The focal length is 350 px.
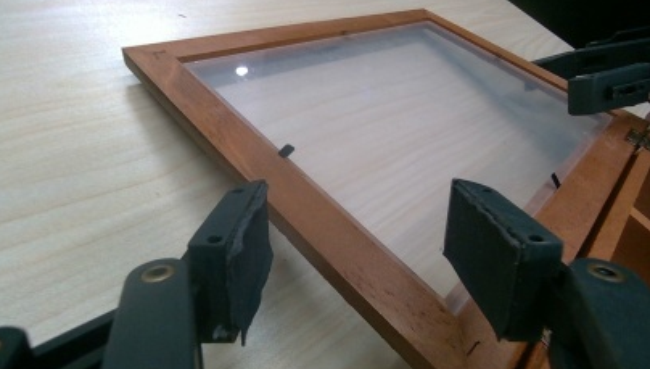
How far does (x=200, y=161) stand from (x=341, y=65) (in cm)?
11.9

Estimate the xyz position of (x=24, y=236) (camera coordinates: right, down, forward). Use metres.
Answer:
(-0.101, 0.017, 0.117)

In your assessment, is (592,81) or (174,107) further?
(592,81)

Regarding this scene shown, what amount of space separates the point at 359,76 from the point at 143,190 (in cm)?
14.8

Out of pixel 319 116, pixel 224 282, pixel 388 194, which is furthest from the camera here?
pixel 319 116

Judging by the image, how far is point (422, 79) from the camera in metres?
0.25

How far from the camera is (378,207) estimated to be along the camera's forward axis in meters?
0.16

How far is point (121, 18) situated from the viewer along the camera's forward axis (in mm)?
198

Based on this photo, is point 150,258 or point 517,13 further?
point 517,13

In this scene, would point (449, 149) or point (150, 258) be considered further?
point (449, 149)

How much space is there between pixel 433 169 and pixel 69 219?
0.16 meters

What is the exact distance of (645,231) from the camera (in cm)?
15.6

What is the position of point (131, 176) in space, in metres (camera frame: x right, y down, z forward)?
(-0.079, -0.003, 0.142)

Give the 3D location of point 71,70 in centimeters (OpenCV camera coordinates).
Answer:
(-12.0, -5.4, 16.4)

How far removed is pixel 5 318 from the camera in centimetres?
10.3

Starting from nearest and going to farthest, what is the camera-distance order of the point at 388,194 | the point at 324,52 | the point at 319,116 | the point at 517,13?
the point at 388,194 → the point at 319,116 → the point at 324,52 → the point at 517,13

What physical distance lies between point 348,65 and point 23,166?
17.9cm

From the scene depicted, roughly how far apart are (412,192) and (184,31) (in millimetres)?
165

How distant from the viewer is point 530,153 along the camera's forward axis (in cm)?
20.3

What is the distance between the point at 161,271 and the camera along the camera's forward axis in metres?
0.07

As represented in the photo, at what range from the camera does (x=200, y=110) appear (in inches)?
5.46

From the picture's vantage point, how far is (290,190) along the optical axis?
0.11 metres

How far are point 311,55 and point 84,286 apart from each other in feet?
0.57
